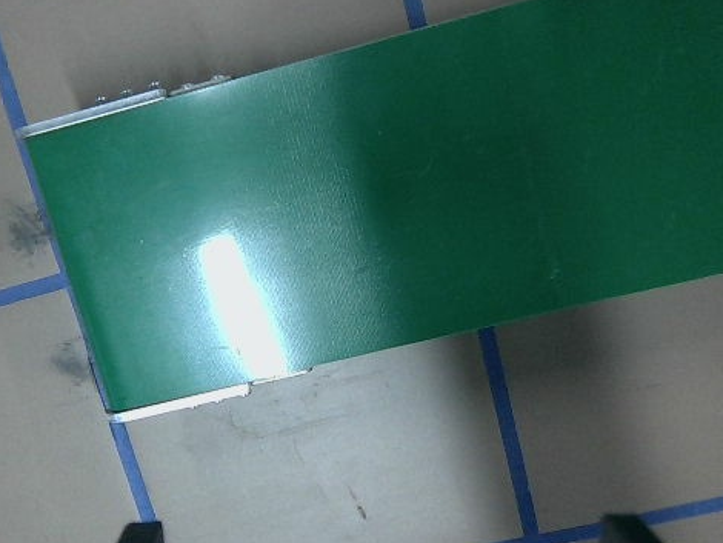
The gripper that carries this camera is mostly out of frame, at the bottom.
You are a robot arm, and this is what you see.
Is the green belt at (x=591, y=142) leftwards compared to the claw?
nope
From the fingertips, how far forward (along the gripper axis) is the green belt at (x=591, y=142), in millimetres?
197
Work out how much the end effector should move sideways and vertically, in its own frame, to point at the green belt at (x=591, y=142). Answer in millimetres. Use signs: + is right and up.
[119, 104]
